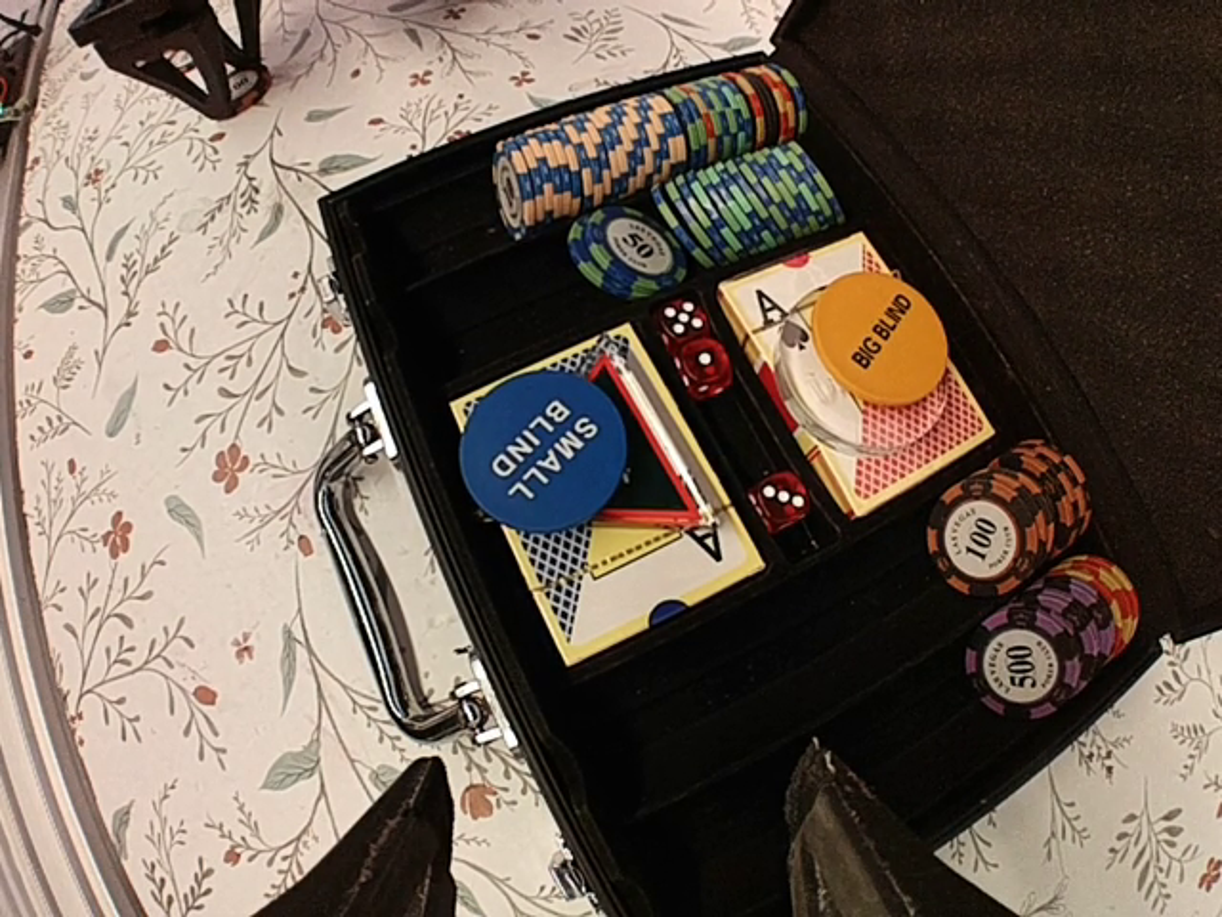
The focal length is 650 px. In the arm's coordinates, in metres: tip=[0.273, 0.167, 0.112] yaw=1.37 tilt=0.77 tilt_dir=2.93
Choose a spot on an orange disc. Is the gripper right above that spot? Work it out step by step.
Orange disc: pixel (877, 339)
Going straight down, the gripper lands at: (621, 733)
Error right in the picture ≈ 0.085 m
Error up in the picture ≈ 0.115 m
Picture right, in the arm's axes = (cos(yaw), sin(yaw)) = (cos(1.37), sin(1.37)) = (0.199, 0.980)
Picture up, in the arm's axes = (-sin(yaw), cos(yaw)) = (-0.980, 0.199)
Move = error right × picture right + error up × picture up = 0.085 × (0.199, 0.980) + 0.115 × (-0.980, 0.199) = (-0.096, 0.106) m
Goal = tip + move = (0.273, 0.167) + (-0.096, 0.106) = (0.177, 0.273) m
Length of the move = √((-0.096)² + 0.106²) = 0.143 m
Lined up (within 0.02 m)? 0.143 ≥ 0.02, so no
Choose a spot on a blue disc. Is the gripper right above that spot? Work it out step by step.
Blue disc: pixel (545, 457)
Going straight down, the gripper lands at: (621, 733)
Error right in the picture ≈ -0.020 m
Error up in the picture ≈ 0.079 m
Picture right, in the arm's axes = (cos(yaw), sin(yaw)) = (cos(1.37), sin(1.37)) = (0.199, 0.980)
Picture up, in the arm's axes = (-sin(yaw), cos(yaw)) = (-0.980, 0.199)
Move = error right × picture right + error up × picture up = -0.020 × (0.199, 0.980) + 0.079 × (-0.980, 0.199) = (-0.081, -0.004) m
Goal = tip + move = (0.273, 0.167) + (-0.081, -0.004) = (0.192, 0.163) m
Length of the move = √((-0.081)² + (-0.004)²) = 0.081 m
Lined up (within 0.02 m)? 0.081 ≥ 0.02, so no
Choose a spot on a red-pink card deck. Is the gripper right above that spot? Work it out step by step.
Red-pink card deck: pixel (927, 432)
Going straight down, the gripper lands at: (621, 733)
Error right in the picture ≈ 0.102 m
Error up in the picture ≈ 0.088 m
Picture right, in the arm's axes = (cos(yaw), sin(yaw)) = (cos(1.37), sin(1.37)) = (0.199, 0.980)
Picture up, in the arm's axes = (-sin(yaw), cos(yaw)) = (-0.980, 0.199)
Move = error right × picture right + error up × picture up = 0.102 × (0.199, 0.980) + 0.088 × (-0.980, 0.199) = (-0.066, 0.117) m
Goal = tip + move = (0.273, 0.167) + (-0.066, 0.117) = (0.207, 0.284) m
Length of the move = √((-0.066)² + 0.117²) = 0.134 m
Lined up (within 0.02 m)? 0.134 ≥ 0.02, so no
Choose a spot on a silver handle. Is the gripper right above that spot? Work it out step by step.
Silver handle: pixel (367, 575)
Going straight down, the gripper lands at: (621, 733)
Error right in the picture ≈ -0.084 m
Error up in the picture ≈ 0.049 m
Picture right, in the arm's axes = (cos(yaw), sin(yaw)) = (cos(1.37), sin(1.37)) = (0.199, 0.980)
Picture up, in the arm's axes = (-sin(yaw), cos(yaw)) = (-0.980, 0.199)
Move = error right × picture right + error up × picture up = -0.084 × (0.199, 0.980) + 0.049 × (-0.980, 0.199) = (-0.065, -0.073) m
Goal = tip + move = (0.273, 0.167) + (-0.065, -0.073) = (0.208, 0.094) m
Length of the move = √((-0.065)² + (-0.073)²) = 0.098 m
Lined up (within 0.02 m)? 0.098 ≥ 0.02, so no
